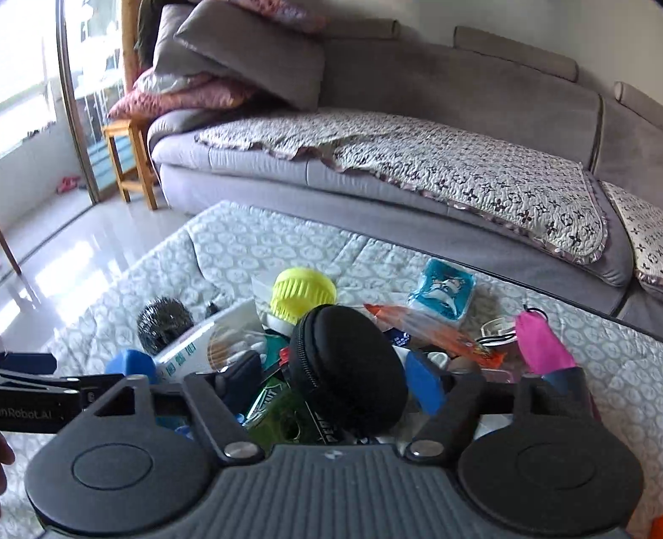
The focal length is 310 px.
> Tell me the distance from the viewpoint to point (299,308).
24.3 centimeters
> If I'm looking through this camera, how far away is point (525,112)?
97.4 centimeters
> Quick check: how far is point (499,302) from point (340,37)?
141.1 centimeters
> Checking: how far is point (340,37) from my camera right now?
116.3 centimeters
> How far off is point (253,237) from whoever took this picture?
37.7 centimeters
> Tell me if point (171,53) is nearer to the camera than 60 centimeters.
no
